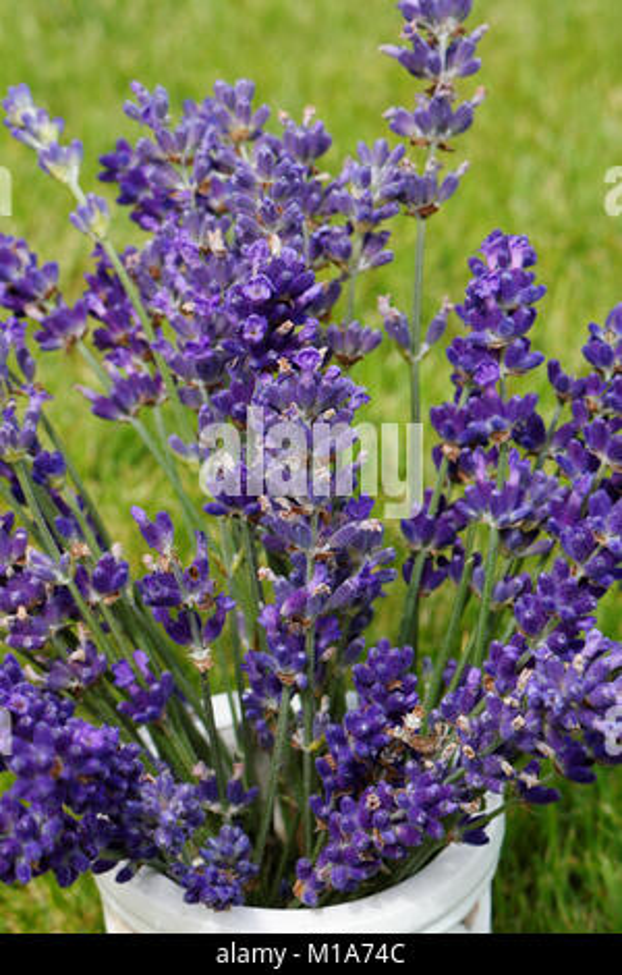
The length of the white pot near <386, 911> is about 0.082 m.
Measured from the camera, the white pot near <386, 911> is 0.416 m away.
